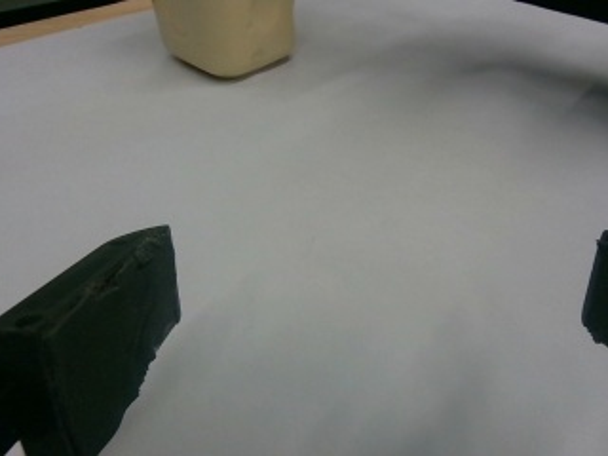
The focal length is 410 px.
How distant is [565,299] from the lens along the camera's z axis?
17.4 centimetres

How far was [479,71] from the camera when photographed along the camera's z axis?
0.34 m

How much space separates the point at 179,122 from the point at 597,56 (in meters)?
0.38

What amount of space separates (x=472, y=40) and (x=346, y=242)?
297mm

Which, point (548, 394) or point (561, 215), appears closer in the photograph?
point (548, 394)

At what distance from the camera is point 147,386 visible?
0.15 meters

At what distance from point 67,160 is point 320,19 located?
279 mm

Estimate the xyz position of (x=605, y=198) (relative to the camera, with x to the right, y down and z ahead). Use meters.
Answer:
(0.174, -0.017, 0.222)

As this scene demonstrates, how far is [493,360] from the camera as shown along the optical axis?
15.5 cm

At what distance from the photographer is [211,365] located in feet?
0.51

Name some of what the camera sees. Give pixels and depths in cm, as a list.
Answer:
- cup (223, 38): 28.6 cm

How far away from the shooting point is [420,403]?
144 millimetres

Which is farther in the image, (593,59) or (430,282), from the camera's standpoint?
(593,59)

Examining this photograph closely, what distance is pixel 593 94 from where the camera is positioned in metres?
0.31

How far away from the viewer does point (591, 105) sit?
0.978ft

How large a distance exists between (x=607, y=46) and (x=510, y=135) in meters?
0.23

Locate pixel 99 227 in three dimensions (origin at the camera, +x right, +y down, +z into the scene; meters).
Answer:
(-0.097, 0.000, 0.207)

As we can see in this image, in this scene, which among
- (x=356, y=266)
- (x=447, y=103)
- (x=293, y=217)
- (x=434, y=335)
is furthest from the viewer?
(x=447, y=103)
